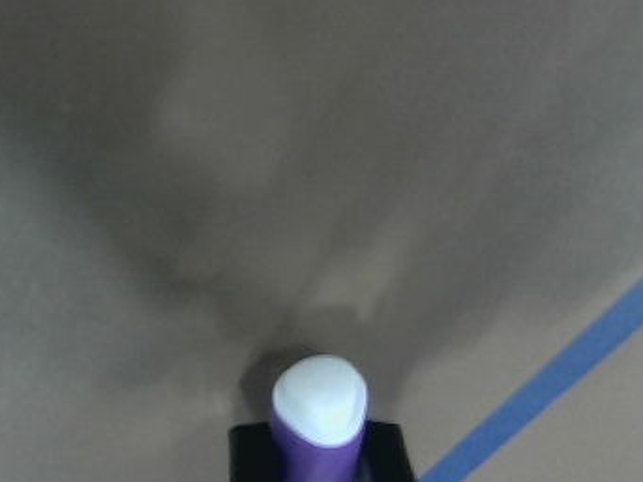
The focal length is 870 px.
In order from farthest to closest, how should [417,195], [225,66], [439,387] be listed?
[439,387] > [417,195] > [225,66]

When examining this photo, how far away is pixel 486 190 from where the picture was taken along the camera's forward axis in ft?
0.445

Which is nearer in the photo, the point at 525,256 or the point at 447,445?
the point at 525,256

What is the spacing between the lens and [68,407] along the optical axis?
6.09 inches

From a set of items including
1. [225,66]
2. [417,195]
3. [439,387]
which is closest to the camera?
[225,66]

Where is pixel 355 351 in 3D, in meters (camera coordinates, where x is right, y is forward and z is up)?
(0.006, 0.158, -0.020)

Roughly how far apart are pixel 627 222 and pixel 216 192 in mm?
69

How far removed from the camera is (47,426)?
0.157 meters

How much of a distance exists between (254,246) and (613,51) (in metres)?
0.059

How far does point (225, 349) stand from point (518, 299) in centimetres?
5.2

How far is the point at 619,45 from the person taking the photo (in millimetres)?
121

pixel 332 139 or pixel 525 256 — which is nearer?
pixel 332 139

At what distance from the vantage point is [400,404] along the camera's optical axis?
0.565 feet

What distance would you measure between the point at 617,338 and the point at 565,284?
2.2 centimetres

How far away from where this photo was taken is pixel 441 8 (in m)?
0.111

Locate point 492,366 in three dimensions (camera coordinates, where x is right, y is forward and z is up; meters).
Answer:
(0.032, 0.169, -0.023)

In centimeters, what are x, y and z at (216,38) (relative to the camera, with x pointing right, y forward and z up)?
(-1.3, 10.7, 2.5)

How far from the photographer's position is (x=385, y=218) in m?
0.136

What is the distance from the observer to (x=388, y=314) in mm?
153

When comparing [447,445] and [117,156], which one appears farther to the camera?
[447,445]

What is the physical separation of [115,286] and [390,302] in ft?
0.153

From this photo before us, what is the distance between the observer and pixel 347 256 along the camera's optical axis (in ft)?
0.461

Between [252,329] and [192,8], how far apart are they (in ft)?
0.206
